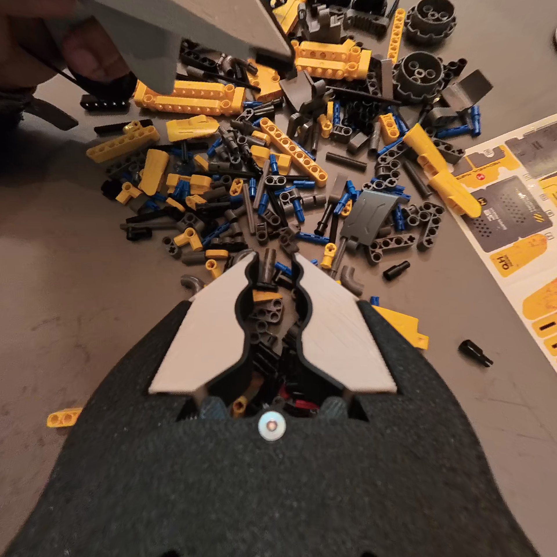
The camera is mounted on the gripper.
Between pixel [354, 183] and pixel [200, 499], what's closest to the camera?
pixel [200, 499]

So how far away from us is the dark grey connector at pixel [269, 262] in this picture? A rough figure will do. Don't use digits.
one hundred fifty-four millimetres

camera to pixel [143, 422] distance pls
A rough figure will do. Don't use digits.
fifty-six millimetres

